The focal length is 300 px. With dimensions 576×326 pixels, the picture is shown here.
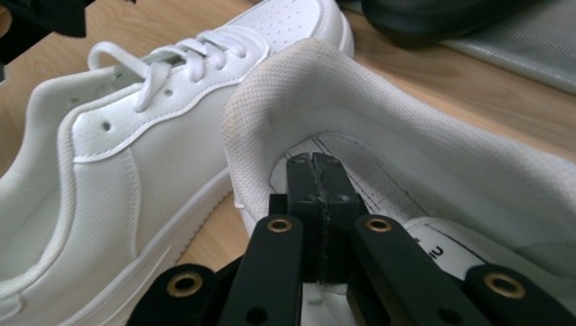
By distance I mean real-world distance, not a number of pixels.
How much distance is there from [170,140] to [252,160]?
58 mm

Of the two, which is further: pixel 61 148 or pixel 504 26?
pixel 504 26

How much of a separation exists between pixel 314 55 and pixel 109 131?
0.297 feet

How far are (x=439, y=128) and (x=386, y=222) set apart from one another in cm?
4.1

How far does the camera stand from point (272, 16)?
0.624ft

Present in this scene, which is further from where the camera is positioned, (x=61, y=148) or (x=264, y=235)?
(x=61, y=148)

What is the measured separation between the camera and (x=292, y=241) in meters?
0.067

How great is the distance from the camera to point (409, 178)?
0.131 meters

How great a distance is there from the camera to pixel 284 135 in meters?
0.123

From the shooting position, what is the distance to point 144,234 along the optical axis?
153 mm

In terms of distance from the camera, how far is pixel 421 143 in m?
0.103

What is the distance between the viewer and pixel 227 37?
0.171 meters

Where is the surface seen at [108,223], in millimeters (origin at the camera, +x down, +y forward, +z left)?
(28, 134, 82)

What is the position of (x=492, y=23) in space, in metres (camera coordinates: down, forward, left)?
(-0.100, 0.210, -0.147)

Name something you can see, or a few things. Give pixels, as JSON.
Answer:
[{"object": "padded collar", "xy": [340, 87]}]

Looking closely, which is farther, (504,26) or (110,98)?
(504,26)

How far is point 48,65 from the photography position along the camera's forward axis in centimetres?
36.5

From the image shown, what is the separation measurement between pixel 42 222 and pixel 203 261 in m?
0.099
